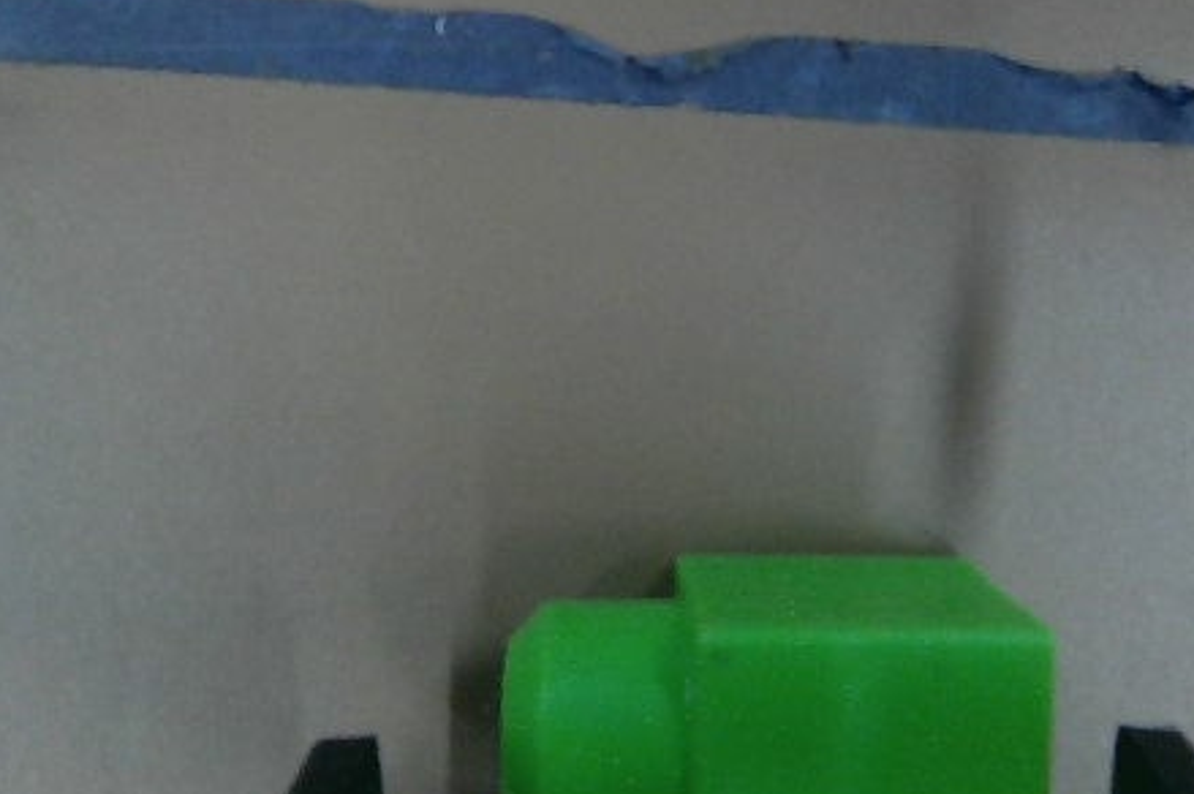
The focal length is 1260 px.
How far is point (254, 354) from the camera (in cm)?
15.5
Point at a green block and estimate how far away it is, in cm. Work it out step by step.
Location: (809, 740)
Endpoints: (504, 761), (1048, 761)
Size in the image = 1048 - 504 = 544 px
True size ≈ 5.7 cm
Depth = focal length * true size / size in the image = 1260 * 5.7 / 544 = 13.2 cm
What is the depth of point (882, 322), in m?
0.160
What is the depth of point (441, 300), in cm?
15.6
